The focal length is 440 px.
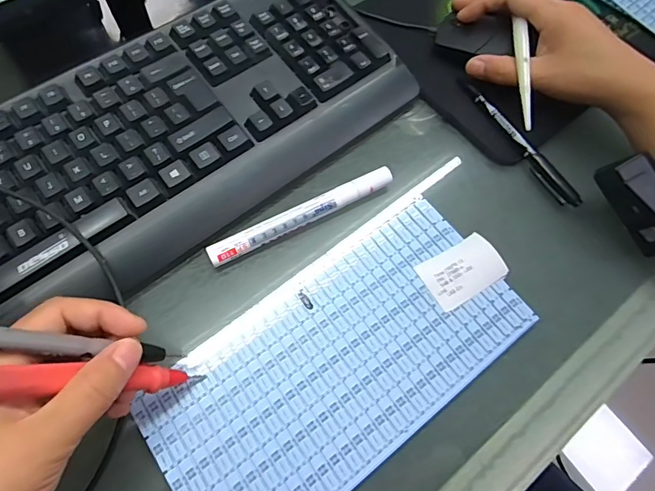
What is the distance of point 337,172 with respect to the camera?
34.1 centimetres

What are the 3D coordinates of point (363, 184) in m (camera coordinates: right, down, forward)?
(0.026, -0.045, 0.322)

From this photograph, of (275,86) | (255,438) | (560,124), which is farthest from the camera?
(560,124)

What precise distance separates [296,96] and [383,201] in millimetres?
103

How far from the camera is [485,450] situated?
0.925ft

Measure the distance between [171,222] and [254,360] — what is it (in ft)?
0.350

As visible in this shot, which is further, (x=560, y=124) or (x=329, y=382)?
(x=560, y=124)

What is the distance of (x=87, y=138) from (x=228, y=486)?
0.770ft

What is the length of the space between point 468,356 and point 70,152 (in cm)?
29.2

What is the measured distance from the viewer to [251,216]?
0.320 m

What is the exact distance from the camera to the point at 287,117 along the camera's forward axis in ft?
1.052

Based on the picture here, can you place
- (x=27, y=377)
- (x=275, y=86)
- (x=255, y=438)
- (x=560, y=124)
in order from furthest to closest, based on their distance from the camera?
(x=560, y=124) → (x=275, y=86) → (x=255, y=438) → (x=27, y=377)

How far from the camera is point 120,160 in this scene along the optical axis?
28.6 cm

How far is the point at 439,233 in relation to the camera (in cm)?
32.6

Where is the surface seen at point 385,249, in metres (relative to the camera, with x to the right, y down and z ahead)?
(0.040, 0.002, 0.317)

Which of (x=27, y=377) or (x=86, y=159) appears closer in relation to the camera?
(x=27, y=377)

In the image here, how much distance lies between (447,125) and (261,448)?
0.276m

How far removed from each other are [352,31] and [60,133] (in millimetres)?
234

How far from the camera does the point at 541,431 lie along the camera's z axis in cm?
28.9

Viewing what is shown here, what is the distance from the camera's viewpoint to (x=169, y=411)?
263mm

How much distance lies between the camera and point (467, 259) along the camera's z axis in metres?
0.315

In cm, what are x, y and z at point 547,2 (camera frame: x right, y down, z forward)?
(16.2, -18.0, 32.6)

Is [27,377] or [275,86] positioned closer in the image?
[27,377]
